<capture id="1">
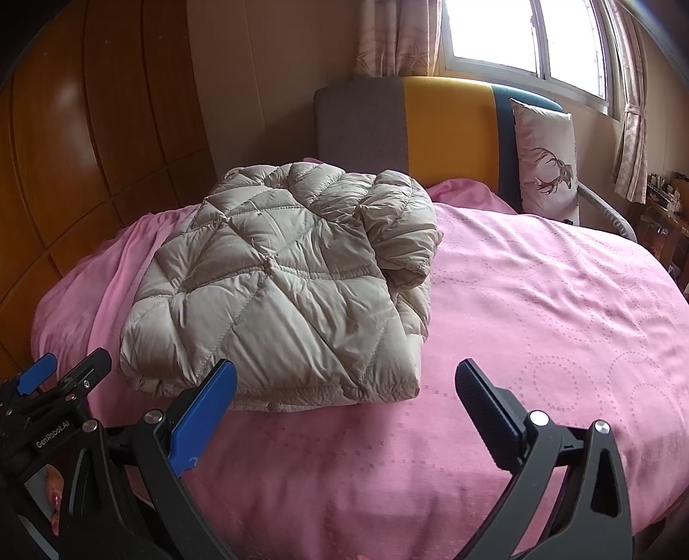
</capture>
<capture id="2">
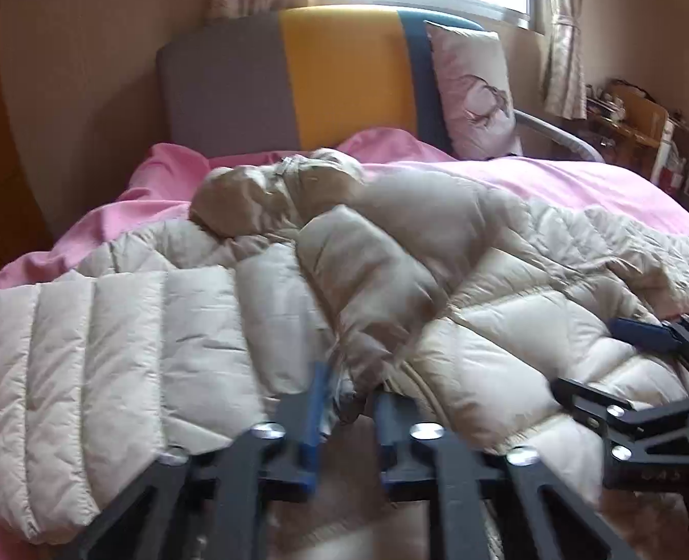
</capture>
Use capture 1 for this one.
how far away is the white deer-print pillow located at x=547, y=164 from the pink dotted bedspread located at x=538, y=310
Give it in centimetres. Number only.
100.1
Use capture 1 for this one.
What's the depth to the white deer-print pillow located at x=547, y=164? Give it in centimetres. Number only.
79.3
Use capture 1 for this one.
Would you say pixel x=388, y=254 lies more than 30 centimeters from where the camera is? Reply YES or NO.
NO.
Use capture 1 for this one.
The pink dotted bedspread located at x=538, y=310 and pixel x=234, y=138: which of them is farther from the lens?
pixel x=234, y=138
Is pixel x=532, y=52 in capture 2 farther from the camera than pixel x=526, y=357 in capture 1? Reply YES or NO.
YES.
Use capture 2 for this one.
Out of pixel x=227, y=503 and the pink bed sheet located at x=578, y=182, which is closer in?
pixel x=227, y=503
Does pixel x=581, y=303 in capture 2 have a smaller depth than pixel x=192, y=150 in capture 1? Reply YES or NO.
YES.
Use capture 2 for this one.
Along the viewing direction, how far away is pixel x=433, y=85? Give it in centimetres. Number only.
88.4
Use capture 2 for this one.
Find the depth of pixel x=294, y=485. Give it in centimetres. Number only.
6.0
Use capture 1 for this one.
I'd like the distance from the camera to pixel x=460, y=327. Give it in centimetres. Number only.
26.3
